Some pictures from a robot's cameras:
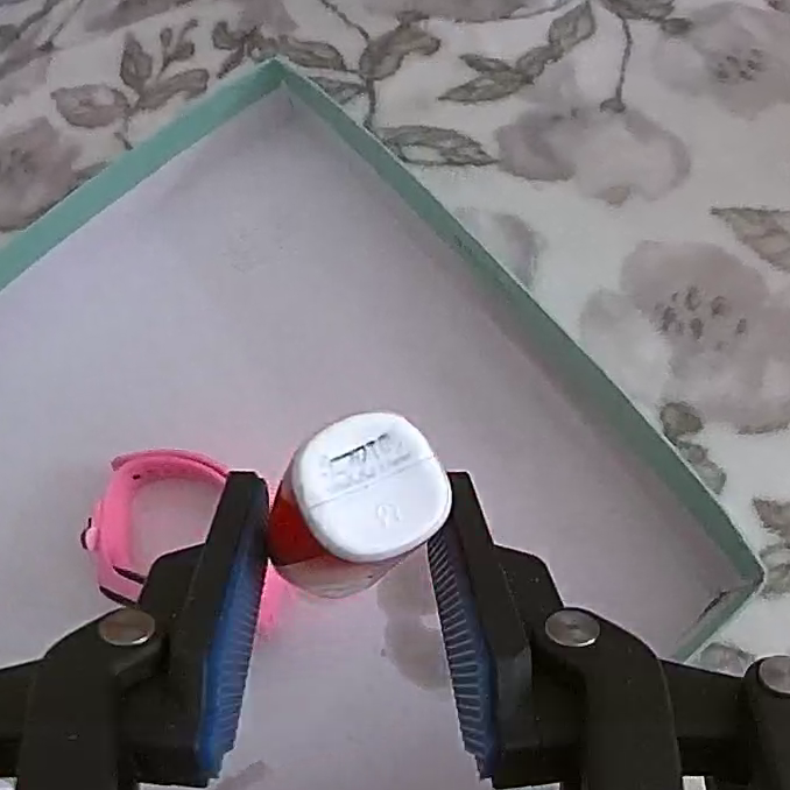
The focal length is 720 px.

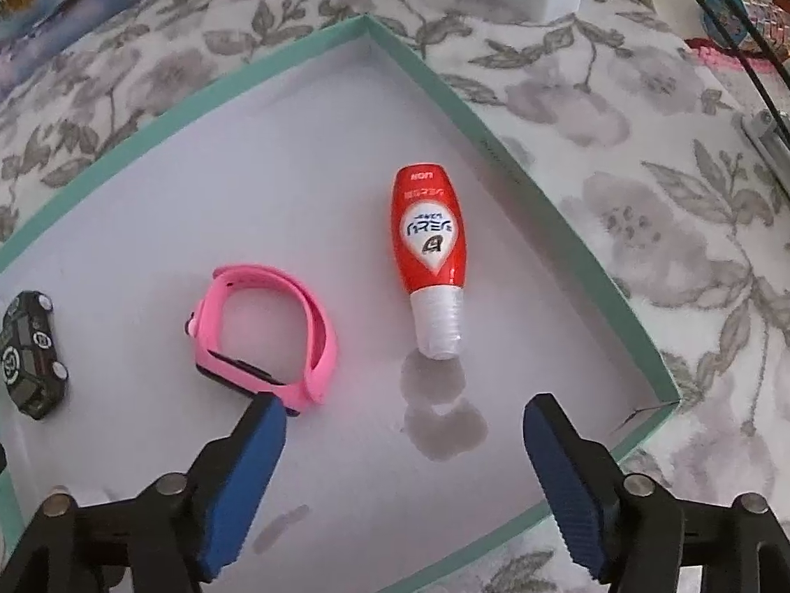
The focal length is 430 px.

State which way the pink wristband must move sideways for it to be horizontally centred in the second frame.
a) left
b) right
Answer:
b
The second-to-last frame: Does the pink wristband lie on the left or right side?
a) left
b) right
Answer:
a
